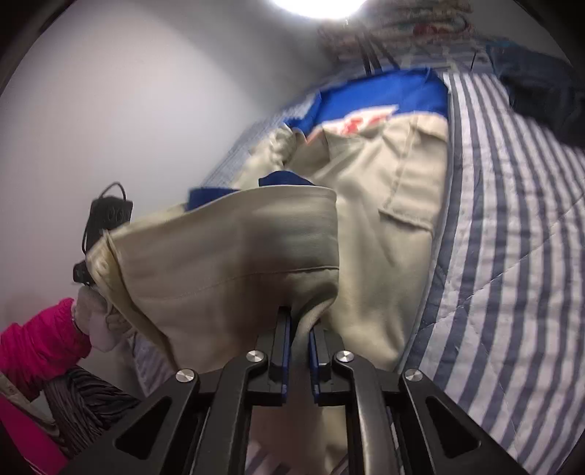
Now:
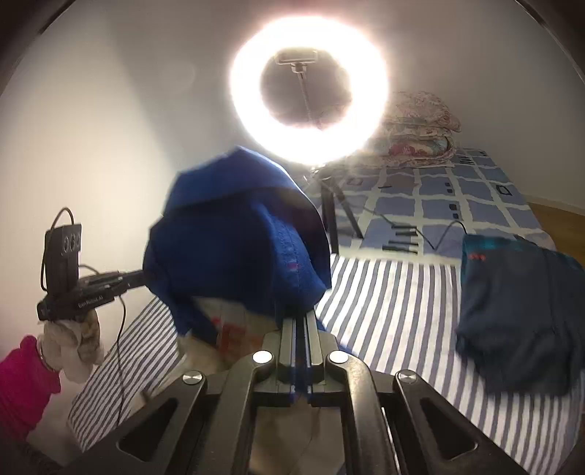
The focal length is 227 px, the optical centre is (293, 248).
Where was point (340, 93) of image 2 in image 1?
out of view
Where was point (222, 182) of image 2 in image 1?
moved
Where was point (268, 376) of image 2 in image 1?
on the gripper
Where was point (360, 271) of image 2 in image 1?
hidden
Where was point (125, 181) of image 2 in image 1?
[171, 83]
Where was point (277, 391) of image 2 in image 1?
on the gripper
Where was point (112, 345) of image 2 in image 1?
hidden
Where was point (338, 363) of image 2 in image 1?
on the gripper
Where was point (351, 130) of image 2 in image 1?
out of view
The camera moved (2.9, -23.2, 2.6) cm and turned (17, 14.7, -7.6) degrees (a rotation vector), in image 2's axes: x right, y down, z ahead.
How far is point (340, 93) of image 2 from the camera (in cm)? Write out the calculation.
Same point in image 1: out of view, so can't triangulate
Depth by eye ≈ 31.3 cm
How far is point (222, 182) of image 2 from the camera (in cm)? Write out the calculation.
Same point in image 1: it moved, so can't triangulate
Depth by eye ≈ 11.4 cm
